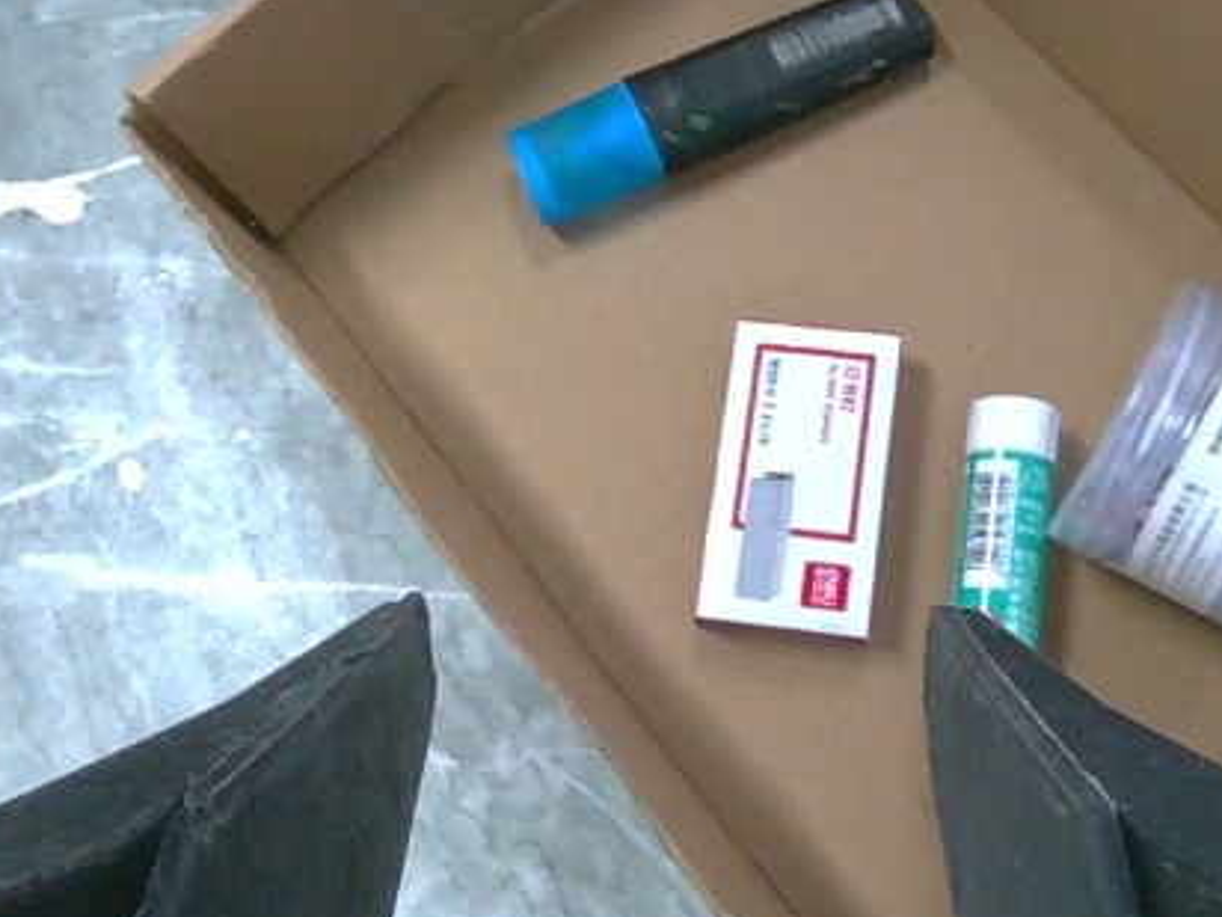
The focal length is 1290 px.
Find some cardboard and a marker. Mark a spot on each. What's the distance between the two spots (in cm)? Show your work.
Cardboard: pixel (1208, 108), depth ≈ 28.2 cm
Marker: pixel (701, 102), depth ≈ 30.5 cm
Gap in the image plane ≈ 11.2 cm
Depth gap = 30.5 - 28.2 = 2.3 cm
Total distance = √(gap in the image plane² + depth gap²) = √(11.2² + 2.3²) = 11.4 cm
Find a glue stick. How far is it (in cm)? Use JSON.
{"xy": [998, 577], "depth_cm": 26.8}
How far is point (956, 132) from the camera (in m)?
0.315
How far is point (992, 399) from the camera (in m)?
0.280
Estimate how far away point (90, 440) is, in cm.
31.7
